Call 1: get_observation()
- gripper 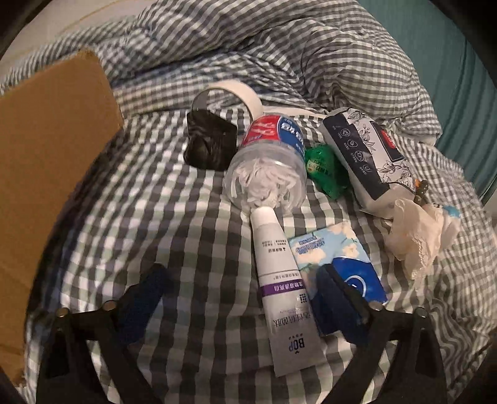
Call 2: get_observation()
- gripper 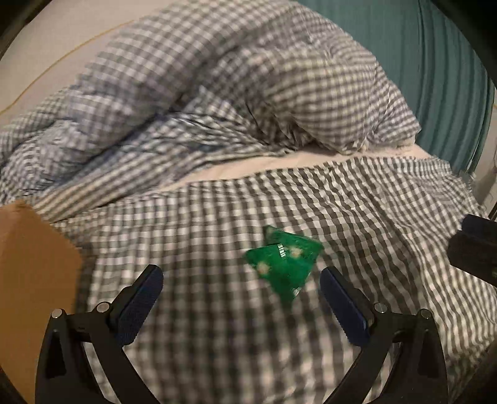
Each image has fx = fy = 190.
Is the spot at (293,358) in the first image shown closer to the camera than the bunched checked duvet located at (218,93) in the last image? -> yes
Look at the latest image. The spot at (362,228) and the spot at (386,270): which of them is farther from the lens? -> the spot at (362,228)
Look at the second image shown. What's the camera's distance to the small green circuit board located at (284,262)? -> 17 cm
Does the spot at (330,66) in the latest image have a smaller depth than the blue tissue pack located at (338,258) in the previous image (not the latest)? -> no
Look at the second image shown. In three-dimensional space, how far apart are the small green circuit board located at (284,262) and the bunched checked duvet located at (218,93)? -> 28 cm
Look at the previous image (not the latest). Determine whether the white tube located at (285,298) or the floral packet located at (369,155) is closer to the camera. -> the white tube
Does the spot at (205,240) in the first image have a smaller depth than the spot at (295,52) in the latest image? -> yes
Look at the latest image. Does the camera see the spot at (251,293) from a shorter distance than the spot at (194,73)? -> yes
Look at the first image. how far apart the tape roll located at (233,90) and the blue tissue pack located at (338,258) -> 18 cm
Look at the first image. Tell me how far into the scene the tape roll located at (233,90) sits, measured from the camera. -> 17 cm
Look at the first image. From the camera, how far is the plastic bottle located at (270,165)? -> 13 cm
